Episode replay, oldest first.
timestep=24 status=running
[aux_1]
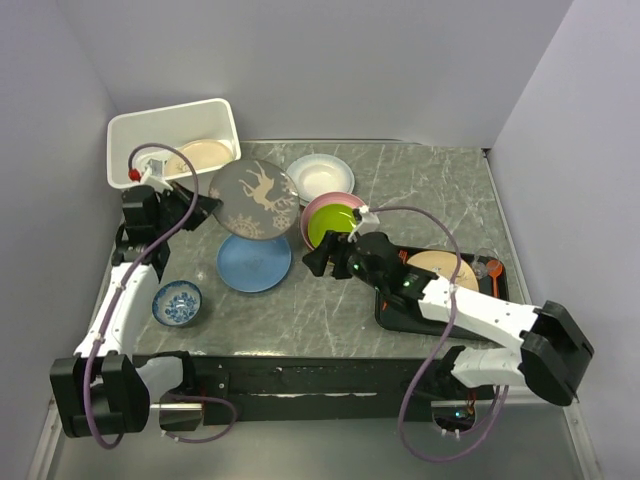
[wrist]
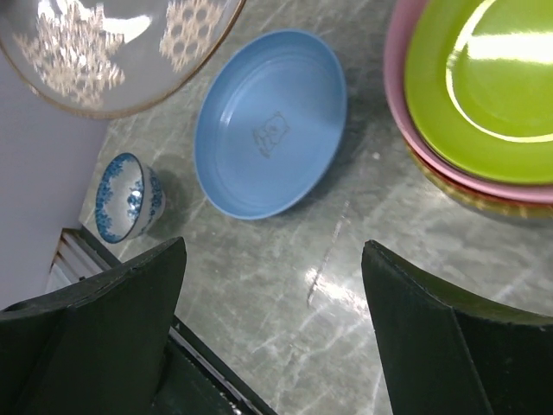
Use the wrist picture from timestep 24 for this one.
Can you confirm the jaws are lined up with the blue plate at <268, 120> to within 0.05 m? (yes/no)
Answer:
No.
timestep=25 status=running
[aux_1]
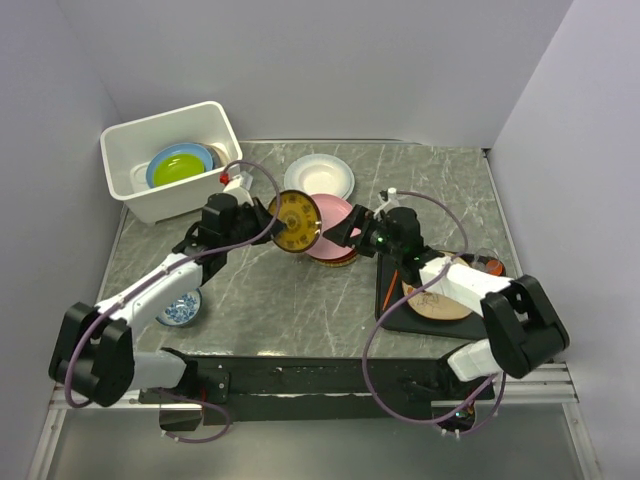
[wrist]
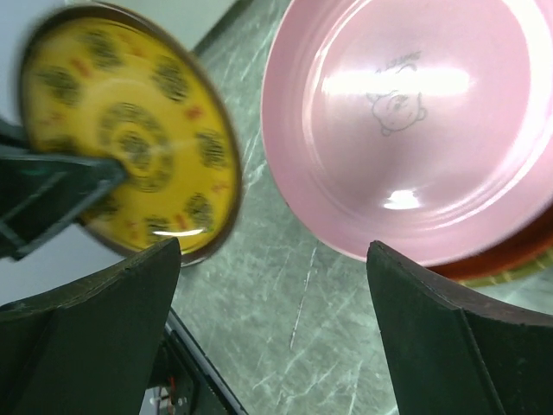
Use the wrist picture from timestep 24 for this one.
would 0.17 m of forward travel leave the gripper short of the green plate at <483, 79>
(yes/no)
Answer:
No.
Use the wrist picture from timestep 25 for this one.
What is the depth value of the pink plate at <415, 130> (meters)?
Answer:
About 0.203 m.
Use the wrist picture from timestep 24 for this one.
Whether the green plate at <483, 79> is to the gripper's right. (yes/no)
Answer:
Yes.
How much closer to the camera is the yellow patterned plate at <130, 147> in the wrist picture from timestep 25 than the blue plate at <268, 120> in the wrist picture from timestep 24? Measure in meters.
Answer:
0.171 m.
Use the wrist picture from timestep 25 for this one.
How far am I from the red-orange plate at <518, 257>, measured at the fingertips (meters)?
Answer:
About 0.115 m.
